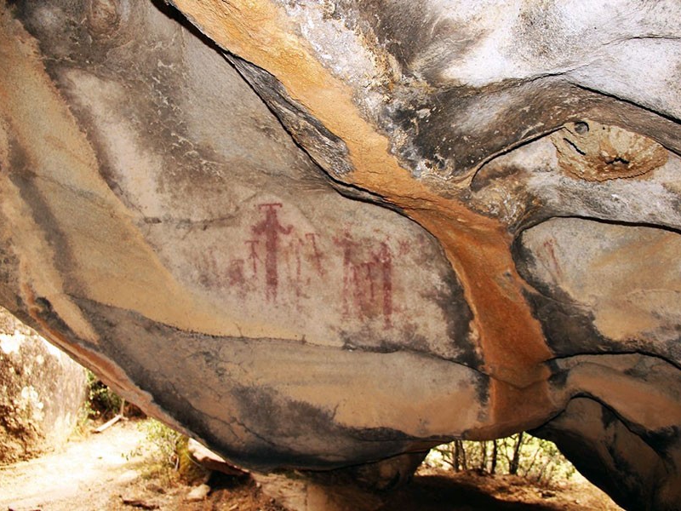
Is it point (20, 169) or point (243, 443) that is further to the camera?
point (243, 443)

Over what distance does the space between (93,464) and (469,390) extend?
3629 millimetres

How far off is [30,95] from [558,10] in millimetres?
1677

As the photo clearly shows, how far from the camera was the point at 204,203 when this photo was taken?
7.42 feet

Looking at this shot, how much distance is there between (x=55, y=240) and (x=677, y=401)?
243cm

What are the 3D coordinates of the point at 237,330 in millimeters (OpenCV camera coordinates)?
(-404, 293, 2361)

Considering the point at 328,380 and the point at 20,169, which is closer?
the point at 20,169

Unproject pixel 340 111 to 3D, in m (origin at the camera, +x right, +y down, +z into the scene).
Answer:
(0.00, -0.31, 1.30)

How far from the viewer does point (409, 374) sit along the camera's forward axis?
248 cm

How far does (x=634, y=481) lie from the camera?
2754 millimetres

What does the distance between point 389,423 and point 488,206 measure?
1159mm

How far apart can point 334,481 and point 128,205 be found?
215 centimetres

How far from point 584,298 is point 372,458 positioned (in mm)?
1170

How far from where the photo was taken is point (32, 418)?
15.8 ft

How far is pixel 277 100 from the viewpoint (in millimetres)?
1366

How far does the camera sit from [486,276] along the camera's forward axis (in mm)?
2075

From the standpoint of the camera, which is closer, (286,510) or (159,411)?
(159,411)

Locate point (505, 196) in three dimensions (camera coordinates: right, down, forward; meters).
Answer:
(0.48, -0.17, 1.74)

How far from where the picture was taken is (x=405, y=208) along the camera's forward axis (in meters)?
1.86

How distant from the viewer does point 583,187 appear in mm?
1694

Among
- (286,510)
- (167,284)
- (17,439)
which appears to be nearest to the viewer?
(167,284)

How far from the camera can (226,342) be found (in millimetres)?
2455

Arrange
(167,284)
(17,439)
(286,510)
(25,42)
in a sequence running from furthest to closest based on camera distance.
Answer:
(17,439), (286,510), (167,284), (25,42)
